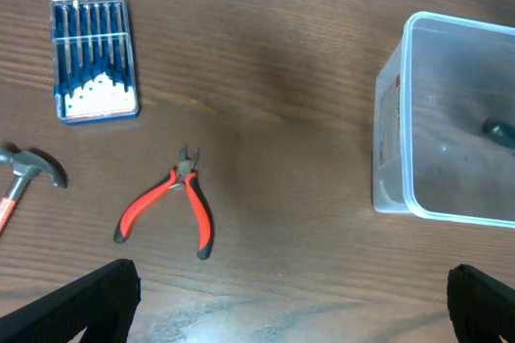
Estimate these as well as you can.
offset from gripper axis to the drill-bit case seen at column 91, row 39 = Left 0.21 meters, up 0.05 meters.
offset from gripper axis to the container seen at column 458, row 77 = Right 0.19 meters, up 0.00 meters.
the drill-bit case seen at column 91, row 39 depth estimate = 0.32 meters.
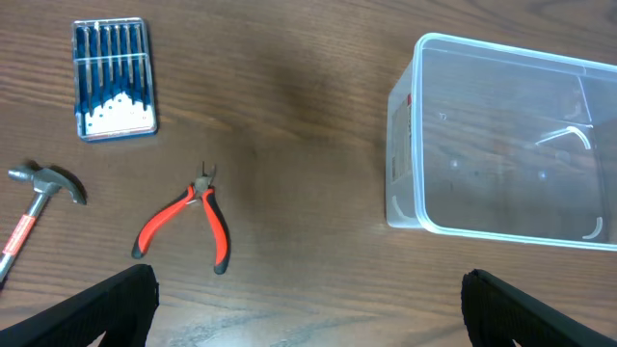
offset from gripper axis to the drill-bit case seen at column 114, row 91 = Left 0.20 meters, up 0.01 meters.
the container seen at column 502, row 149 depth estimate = 0.38 meters.
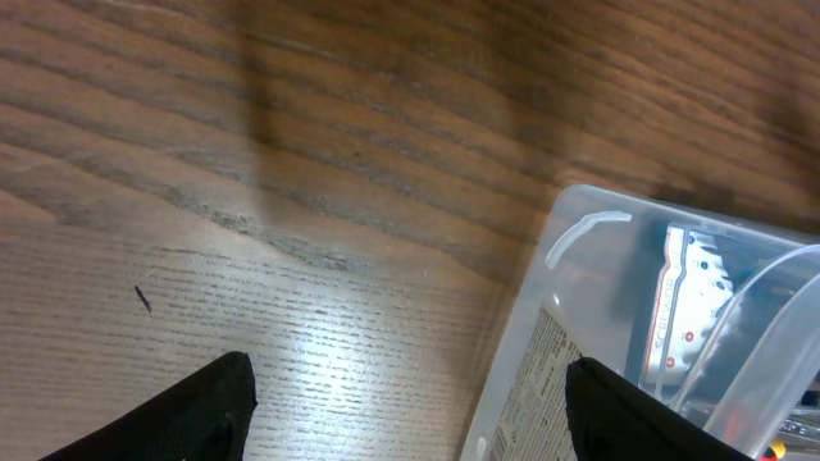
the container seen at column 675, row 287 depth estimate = 0.18 meters.
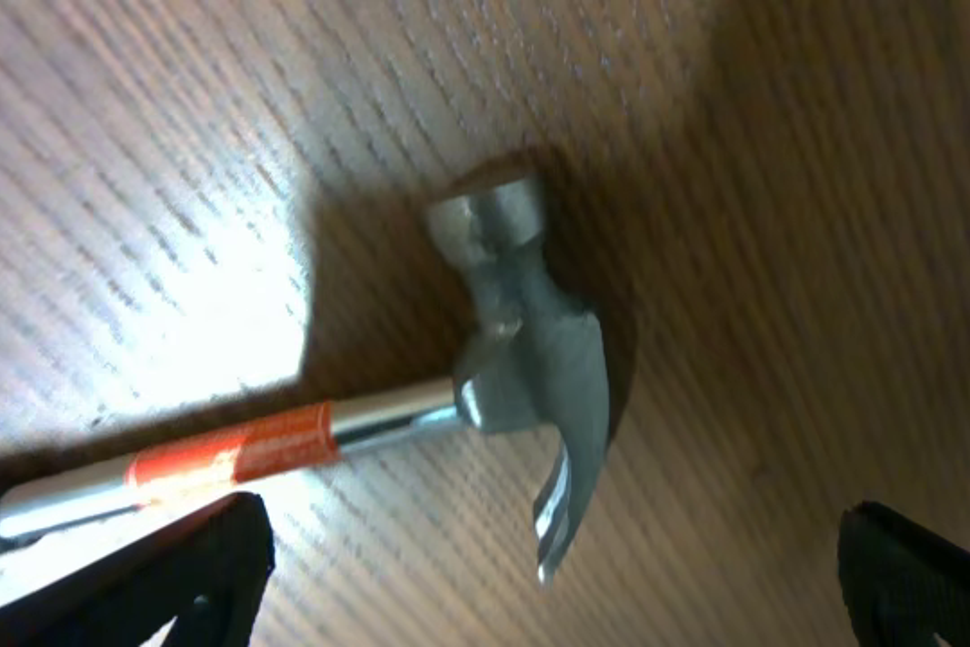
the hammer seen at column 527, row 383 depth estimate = 0.09 meters.
